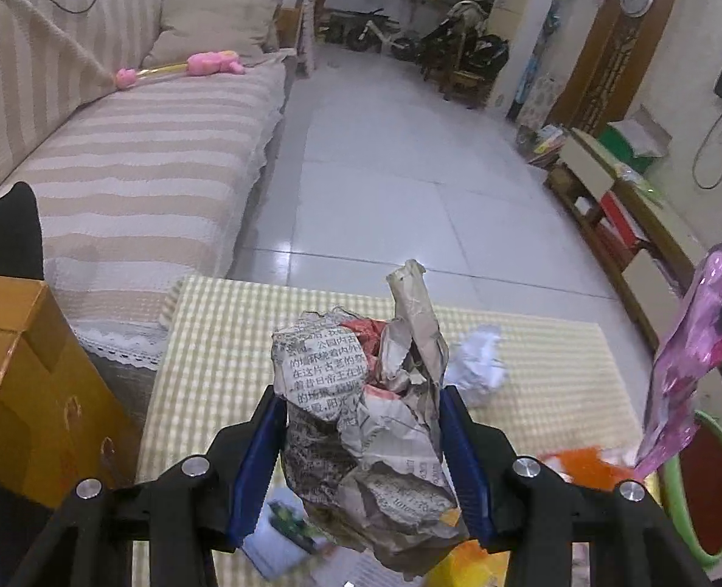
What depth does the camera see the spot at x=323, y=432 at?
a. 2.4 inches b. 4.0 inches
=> b
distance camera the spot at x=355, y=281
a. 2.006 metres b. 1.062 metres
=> b
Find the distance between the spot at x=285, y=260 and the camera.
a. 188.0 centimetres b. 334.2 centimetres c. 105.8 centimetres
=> c
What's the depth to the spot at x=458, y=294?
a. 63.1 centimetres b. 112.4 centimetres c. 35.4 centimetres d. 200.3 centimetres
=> b
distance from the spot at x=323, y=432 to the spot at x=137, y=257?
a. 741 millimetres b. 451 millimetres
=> b
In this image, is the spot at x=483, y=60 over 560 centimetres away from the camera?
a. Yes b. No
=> b
